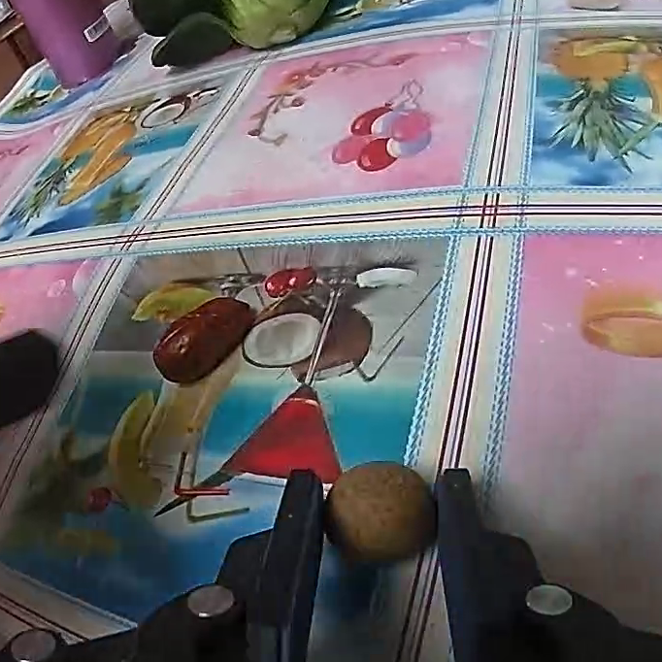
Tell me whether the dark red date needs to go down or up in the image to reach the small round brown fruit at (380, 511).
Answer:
down
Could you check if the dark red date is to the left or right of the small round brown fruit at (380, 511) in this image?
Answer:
left
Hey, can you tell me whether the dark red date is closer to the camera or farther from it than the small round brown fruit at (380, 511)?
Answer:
farther
